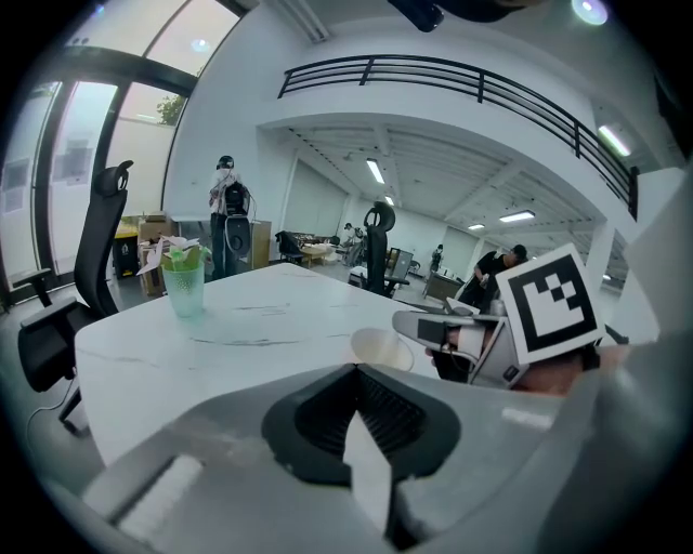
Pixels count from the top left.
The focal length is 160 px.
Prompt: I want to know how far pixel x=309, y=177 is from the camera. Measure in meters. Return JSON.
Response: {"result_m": 3.669}

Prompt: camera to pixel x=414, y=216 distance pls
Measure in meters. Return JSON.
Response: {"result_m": 5.079}

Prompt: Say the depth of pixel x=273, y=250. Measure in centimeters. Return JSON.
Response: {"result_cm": 346.8}

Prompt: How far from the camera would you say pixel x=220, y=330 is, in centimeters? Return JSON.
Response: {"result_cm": 24.9}

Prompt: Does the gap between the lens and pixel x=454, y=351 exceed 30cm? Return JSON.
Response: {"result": false}

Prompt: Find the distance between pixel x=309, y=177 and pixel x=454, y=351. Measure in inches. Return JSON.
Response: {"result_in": 179.5}

